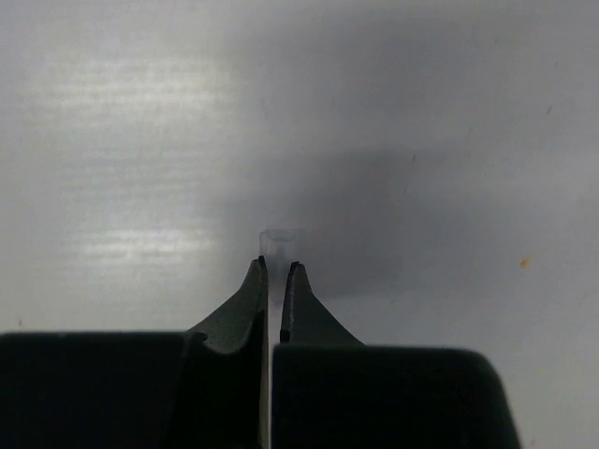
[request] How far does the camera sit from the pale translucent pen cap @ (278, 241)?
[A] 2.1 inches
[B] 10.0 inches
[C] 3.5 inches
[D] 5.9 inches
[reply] D
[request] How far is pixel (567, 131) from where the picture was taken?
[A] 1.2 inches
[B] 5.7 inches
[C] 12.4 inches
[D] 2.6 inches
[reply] B
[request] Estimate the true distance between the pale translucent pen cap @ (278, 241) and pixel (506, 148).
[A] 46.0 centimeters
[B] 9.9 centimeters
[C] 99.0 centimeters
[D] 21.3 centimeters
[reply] B
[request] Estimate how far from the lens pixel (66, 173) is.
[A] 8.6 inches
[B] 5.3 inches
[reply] B
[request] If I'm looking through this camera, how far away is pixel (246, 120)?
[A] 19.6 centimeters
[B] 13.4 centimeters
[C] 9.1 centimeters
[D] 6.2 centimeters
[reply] B
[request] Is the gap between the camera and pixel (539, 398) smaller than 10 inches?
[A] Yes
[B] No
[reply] A
